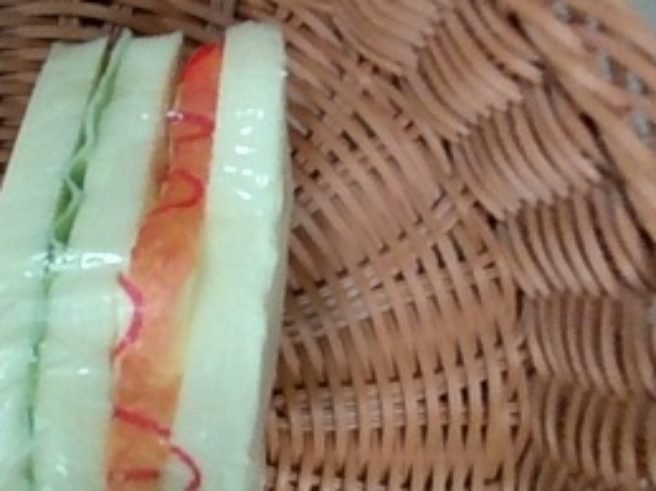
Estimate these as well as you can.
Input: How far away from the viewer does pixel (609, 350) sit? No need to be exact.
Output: approximately 8 inches
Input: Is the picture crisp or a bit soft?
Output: A bit soft and blurry
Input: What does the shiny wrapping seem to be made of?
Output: Clear plastic film
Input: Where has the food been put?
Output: The wrapped sandwich is lying in a woven basket.
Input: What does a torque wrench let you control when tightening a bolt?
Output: How much turning force is applied
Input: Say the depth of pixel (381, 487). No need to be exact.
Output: approximately 9 inches
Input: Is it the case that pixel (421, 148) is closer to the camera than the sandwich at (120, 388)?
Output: no
